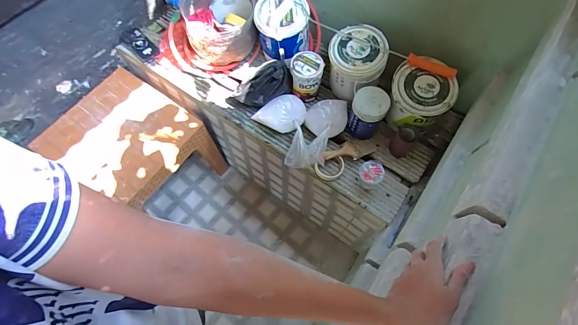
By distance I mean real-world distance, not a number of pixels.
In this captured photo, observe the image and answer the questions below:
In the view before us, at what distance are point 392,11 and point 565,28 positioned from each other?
60.0 centimetres

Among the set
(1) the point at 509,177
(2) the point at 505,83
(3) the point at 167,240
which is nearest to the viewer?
(3) the point at 167,240

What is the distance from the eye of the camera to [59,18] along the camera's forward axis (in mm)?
985

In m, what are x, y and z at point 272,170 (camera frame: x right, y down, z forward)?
(-0.068, 0.034, 1.306)

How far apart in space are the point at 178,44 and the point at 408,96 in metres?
0.839

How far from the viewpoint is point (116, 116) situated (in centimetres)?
120.2

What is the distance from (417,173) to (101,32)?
1193 millimetres

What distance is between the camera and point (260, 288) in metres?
0.319

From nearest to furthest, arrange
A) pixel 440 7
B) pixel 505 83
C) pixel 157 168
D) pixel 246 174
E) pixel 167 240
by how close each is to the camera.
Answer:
pixel 167 240
pixel 505 83
pixel 440 7
pixel 157 168
pixel 246 174

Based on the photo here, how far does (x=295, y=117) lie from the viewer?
105.9cm

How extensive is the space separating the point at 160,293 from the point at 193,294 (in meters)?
0.030

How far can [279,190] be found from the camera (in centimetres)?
149.2

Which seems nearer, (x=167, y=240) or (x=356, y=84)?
(x=167, y=240)

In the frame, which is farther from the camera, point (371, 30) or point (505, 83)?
point (371, 30)

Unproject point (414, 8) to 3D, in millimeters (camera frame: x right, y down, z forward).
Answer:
(404, -494, 1035)

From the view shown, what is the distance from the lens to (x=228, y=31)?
104.5 cm

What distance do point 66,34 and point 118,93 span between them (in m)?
0.265

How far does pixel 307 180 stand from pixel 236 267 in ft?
2.796

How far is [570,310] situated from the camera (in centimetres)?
20.1

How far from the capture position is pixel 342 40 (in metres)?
1.029

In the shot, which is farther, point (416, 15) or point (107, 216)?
point (416, 15)

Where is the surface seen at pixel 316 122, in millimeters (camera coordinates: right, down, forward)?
(93, -135, 1077)

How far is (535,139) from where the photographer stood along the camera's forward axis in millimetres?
493
